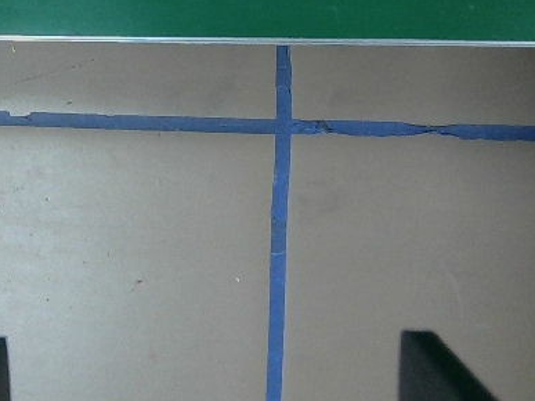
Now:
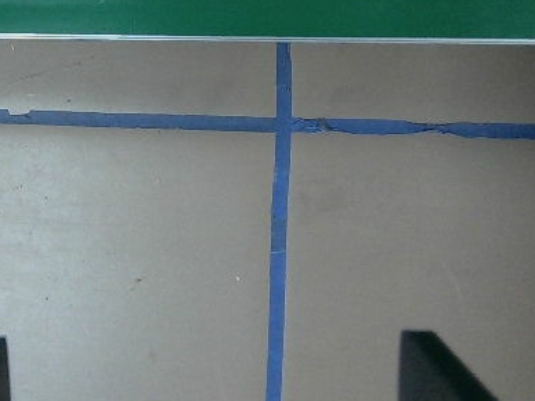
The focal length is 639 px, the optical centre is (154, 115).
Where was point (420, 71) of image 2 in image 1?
[420, 73]
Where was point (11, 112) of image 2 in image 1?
[12, 114]
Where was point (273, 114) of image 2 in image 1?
[272, 115]
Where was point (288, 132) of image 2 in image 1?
[287, 133]
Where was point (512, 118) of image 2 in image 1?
[511, 120]
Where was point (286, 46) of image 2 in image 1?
[286, 48]
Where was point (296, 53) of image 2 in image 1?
[296, 55]
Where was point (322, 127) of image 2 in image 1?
[322, 129]
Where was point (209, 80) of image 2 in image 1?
[209, 82]
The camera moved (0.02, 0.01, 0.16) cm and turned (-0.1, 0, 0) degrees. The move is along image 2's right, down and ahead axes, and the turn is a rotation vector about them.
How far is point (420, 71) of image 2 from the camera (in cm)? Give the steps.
In image 1: (420, 73)
Lens distortion: small
Corrected for the turn = (420, 73) rotated by (0.1, 0, 0) degrees = (420, 72)
Shift in y = 72 - 71 = 1 px, too small to triangulate
Depth by eye ≈ 41.4 cm
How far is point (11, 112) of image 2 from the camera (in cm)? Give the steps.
In image 1: (12, 114)
Lens distortion: small
Corrected for the turn = (12, 114) rotated by (0.1, 0, 0) degrees = (12, 113)
Shift in x = 12 - 11 = 1 px, too small to triangulate
Depth by eye ≈ 45.5 cm
